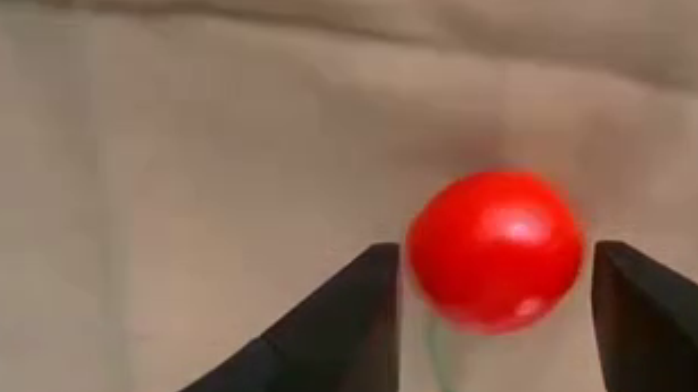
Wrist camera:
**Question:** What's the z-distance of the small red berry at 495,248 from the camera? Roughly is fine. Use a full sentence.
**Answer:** Along the camera's viewing axis, the small red berry at 495,248 is 0.10 m out.

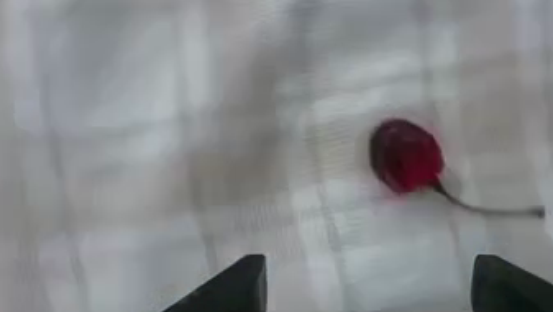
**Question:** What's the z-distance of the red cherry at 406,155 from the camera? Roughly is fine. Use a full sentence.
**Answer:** Along the camera's viewing axis, the red cherry at 406,155 is 0.15 m out.

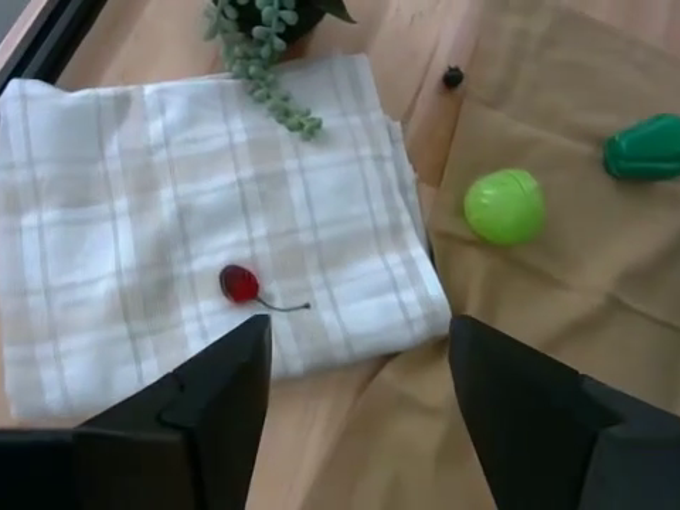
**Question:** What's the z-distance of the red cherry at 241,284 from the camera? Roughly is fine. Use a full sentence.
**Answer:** Along the camera's viewing axis, the red cherry at 241,284 is 0.26 m out.

